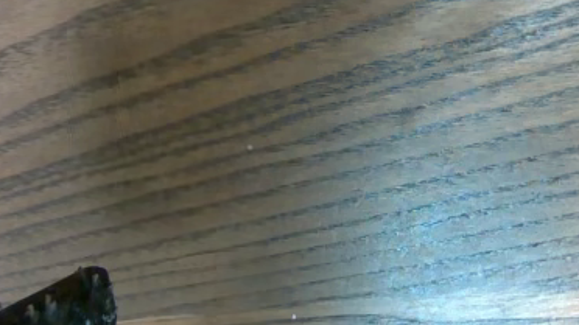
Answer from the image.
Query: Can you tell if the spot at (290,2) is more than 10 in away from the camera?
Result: no
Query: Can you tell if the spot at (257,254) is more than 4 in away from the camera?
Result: yes
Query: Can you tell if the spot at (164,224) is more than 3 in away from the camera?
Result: yes
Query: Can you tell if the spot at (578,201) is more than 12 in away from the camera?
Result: no
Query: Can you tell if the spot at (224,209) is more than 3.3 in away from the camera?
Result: yes
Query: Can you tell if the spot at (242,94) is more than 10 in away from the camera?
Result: no
